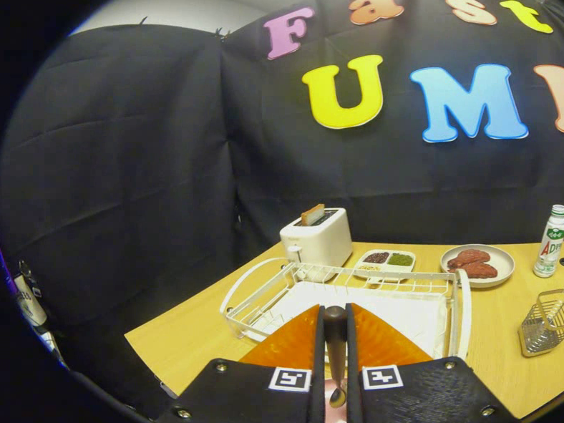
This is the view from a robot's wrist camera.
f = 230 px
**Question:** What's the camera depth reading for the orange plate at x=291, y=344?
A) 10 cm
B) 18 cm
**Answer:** A

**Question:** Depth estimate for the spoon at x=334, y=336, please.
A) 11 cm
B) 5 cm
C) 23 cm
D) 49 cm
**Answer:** A

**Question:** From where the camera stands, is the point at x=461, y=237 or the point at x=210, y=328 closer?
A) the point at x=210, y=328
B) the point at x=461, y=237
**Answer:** A

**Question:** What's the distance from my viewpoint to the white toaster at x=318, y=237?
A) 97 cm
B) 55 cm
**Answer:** B

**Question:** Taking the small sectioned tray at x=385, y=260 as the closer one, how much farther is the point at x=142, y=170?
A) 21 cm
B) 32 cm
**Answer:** A

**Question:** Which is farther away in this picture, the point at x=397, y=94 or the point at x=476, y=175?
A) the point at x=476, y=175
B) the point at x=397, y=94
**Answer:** B

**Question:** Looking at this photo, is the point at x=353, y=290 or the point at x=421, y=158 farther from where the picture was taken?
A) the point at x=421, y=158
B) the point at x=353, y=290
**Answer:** A

